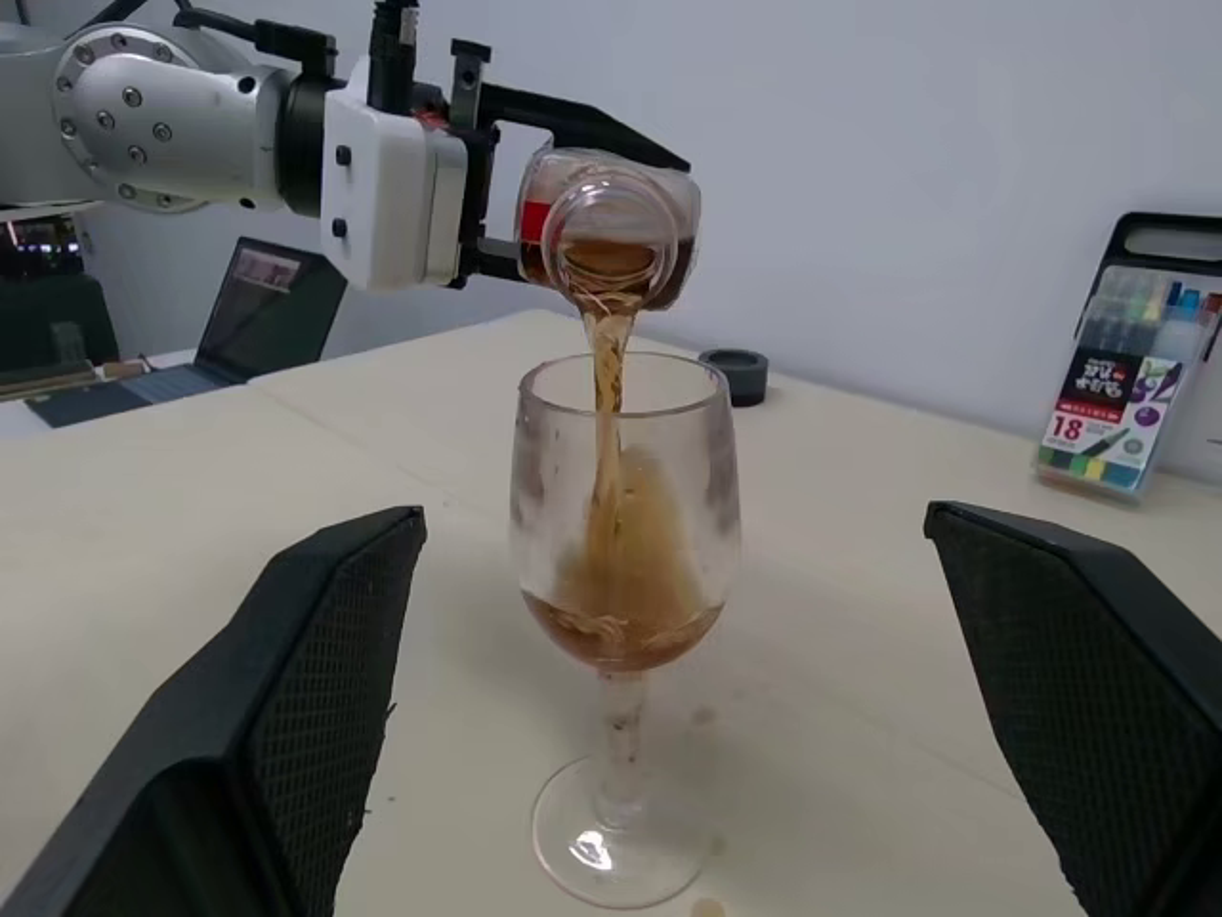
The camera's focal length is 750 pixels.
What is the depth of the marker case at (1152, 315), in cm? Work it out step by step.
Actual size ≈ 19.4 cm
Edge pixels: (1099, 485), (1185, 215)
Apparent size = sqrt((1185 - 1099)^2 + (485 - 215)^2) = 283 px
Depth = focal length * actual size / apparent size = 750 * 19.4 / 283 = 51.4 cm
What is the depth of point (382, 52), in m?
0.213
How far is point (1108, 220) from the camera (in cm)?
53.7
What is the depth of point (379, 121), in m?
0.200
